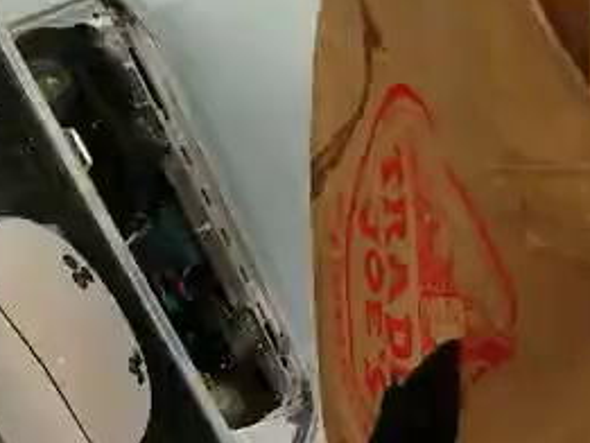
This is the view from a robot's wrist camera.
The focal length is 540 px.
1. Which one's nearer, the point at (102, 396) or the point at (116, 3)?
point at (102, 396)
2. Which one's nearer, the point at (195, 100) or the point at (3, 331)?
point at (3, 331)
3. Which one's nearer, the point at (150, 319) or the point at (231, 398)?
point at (150, 319)
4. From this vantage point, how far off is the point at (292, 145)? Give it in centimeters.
74.2
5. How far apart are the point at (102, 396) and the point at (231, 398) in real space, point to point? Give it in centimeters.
34.0
